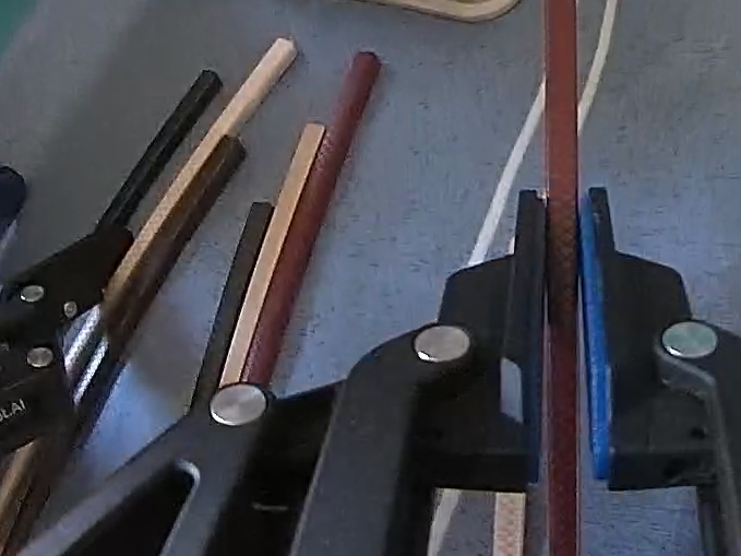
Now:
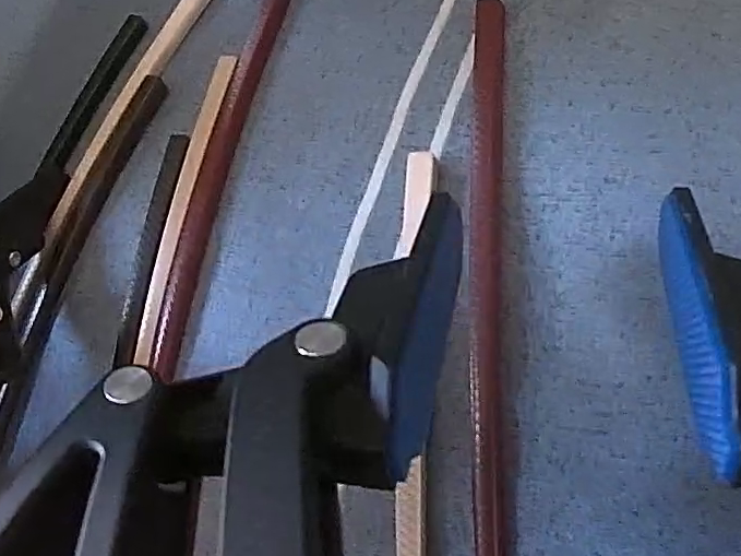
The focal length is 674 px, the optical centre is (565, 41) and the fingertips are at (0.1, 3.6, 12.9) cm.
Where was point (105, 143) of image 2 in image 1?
[176, 203]
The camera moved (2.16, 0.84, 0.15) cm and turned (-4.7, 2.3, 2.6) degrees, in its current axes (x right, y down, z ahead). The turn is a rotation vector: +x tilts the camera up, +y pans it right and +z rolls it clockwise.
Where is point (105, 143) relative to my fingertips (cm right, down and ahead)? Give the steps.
Match in image 1: (176, 203)
Lens distortion: too large to triangulate
Depth by eye ≈ 17.7 cm
Right of the camera ≈ -14.8 cm
Down from the camera ≈ 3.3 cm
From the fingertips = (right, down, depth) − fingertips = (-14.8, 3.3, 17.7) − (0.1, 3.6, 12.9) = (-14.9, -0.3, 4.8) cm
If I closed now, would that point be between the fingertips? no
